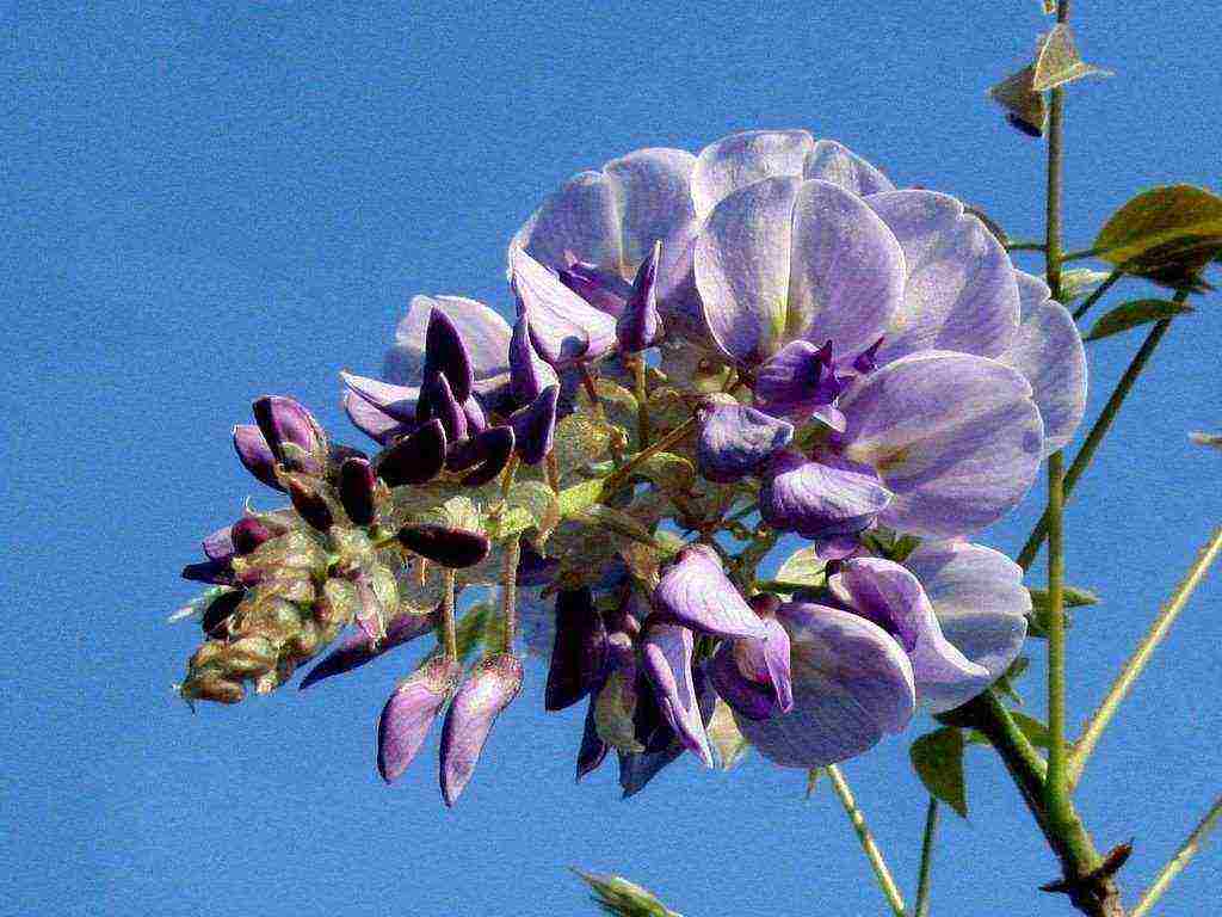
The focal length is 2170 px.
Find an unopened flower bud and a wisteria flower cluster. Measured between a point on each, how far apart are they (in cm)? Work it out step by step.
Unopened flower bud: pixel (474, 719), depth: about 22.7 cm
Wisteria flower cluster: pixel (668, 473), depth: about 24.0 cm
Difference across the image: about 3.3 cm
Depth difference = 24.0 - 22.7 = 1.3 cm
Distance = sqrt(difference across the image^2 + depth difference^2) = sqrt(3.3^2 + 1.3^2) = 3.5 cm
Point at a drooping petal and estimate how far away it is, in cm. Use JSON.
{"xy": [945, 439], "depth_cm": 24.1}
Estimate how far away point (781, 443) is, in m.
0.232
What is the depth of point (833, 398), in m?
0.237
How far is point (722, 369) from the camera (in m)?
0.251
